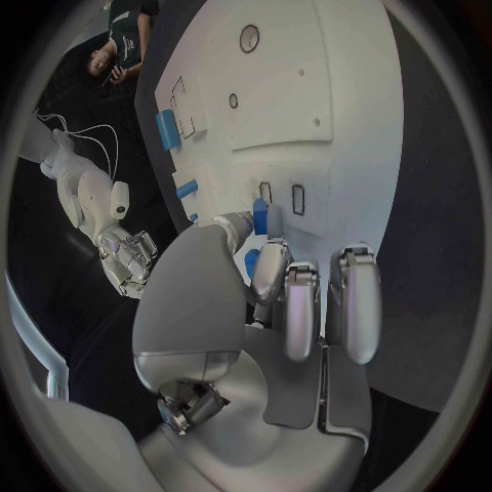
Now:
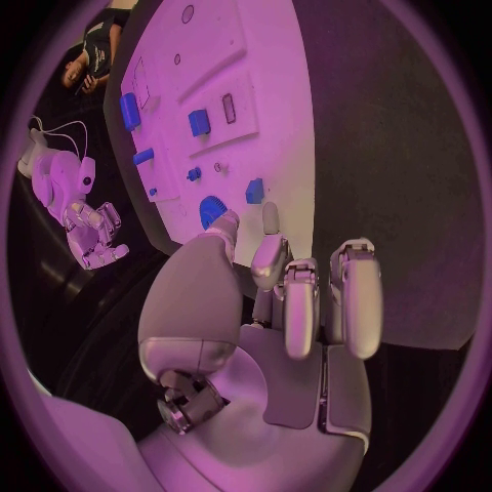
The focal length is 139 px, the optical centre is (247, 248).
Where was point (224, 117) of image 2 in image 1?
[291, 205]
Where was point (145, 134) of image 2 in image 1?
[185, 157]
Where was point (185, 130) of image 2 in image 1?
[238, 186]
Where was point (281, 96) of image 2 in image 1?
[357, 217]
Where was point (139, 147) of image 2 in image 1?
[179, 167]
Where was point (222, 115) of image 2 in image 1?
[289, 201]
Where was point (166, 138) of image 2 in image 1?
[213, 178]
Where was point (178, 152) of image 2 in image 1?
[228, 200]
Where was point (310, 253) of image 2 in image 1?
hidden
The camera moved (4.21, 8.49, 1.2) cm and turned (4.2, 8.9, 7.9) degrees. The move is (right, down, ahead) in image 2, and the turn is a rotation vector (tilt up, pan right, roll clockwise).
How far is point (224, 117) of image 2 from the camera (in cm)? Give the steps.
Same point in image 1: (291, 205)
Lens distortion: too large to triangulate
Estimated depth ≈ 12.4 cm
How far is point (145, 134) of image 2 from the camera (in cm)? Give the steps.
Same point in image 1: (185, 157)
Lens distortion: too large to triangulate
Estimated depth ≈ 20.2 cm
